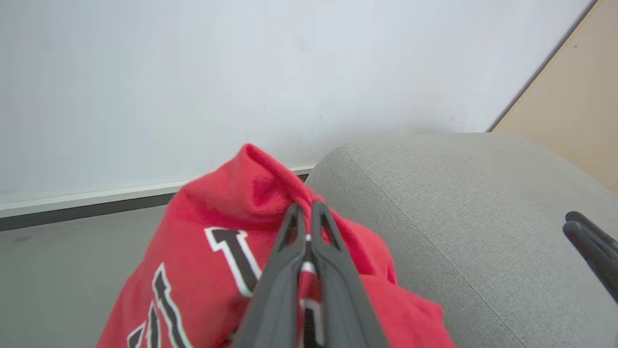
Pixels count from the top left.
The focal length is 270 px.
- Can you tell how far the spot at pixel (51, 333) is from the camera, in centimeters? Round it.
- 40 cm
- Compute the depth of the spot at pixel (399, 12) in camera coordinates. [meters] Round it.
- 0.68 m
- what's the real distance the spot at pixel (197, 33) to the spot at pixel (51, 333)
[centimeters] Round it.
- 58 cm
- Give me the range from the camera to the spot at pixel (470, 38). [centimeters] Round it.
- 90 cm
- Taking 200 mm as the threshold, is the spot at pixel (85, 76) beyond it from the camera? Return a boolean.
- true
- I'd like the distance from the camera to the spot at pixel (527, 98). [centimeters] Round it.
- 125 cm
